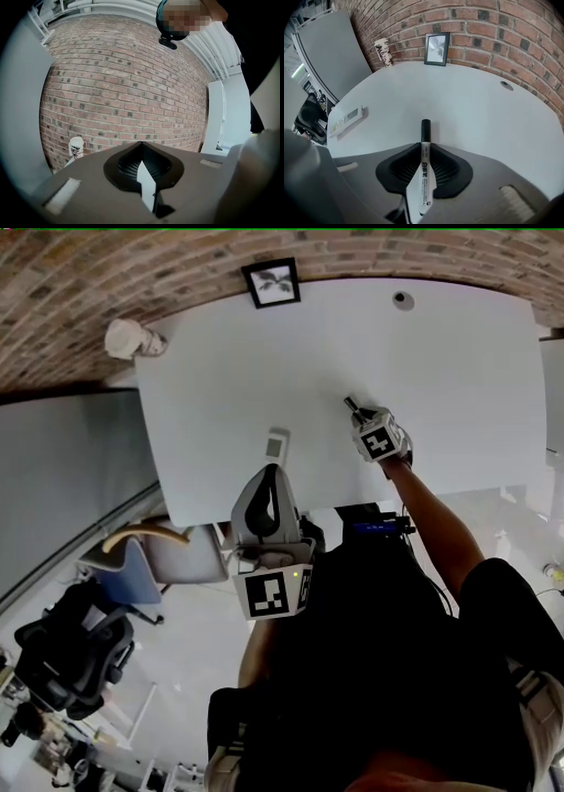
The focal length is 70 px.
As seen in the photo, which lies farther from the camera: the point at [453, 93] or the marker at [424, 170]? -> the point at [453, 93]
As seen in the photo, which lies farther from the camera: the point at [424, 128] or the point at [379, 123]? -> the point at [379, 123]
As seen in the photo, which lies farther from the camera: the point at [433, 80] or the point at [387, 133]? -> the point at [433, 80]
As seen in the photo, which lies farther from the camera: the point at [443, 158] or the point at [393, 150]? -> the point at [393, 150]
